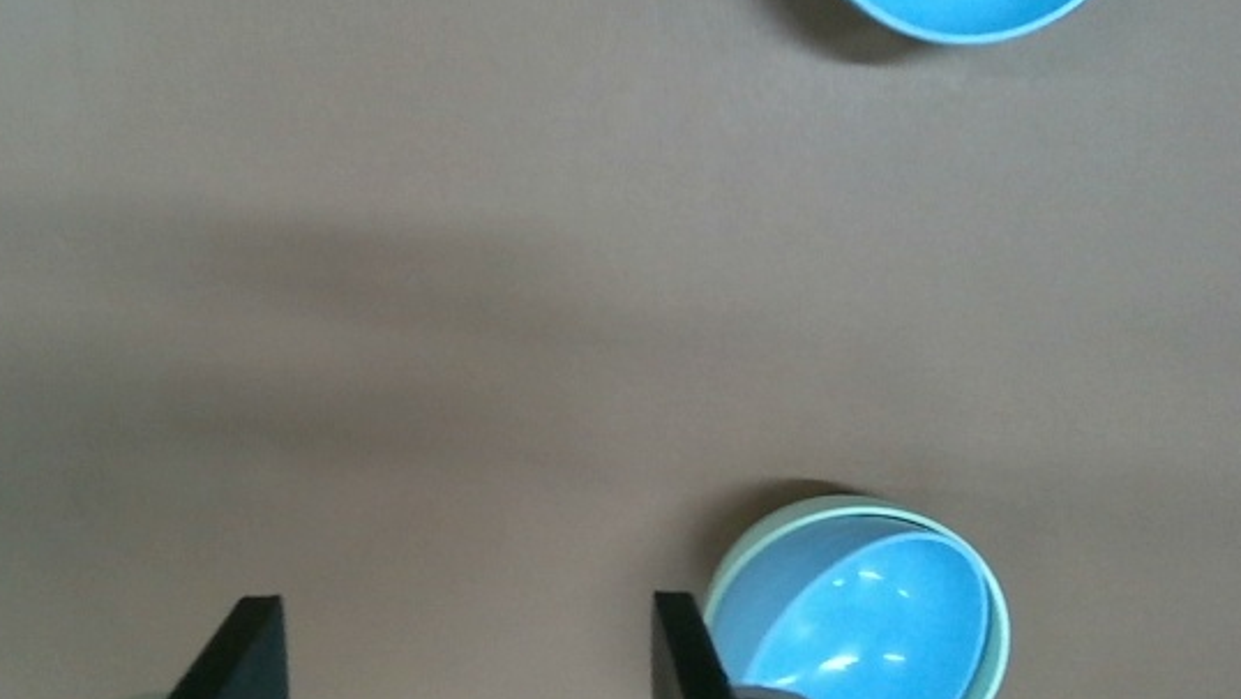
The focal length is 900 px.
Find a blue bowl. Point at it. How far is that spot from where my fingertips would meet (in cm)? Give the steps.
Where the fingertips would meet: pixel (470, 631), depth ≈ 16.4 cm
Blue bowl: pixel (866, 640), depth ≈ 41.0 cm
Ahead = object depth - fingertip depth = 41.0 - 16.4 = 24.6 cm
Right of the fingertips ≈ 16.7 cm
Down from the fingertips ≈ 9.8 cm
Straight-line distance = sqrt(ahead^2 + right^2 + down^2) = sqrt(24.6^2 + 16.7^2 + 9.8^2) = 31.3 cm
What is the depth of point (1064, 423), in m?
0.424
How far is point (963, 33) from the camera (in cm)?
34.6
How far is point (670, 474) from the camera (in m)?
0.432
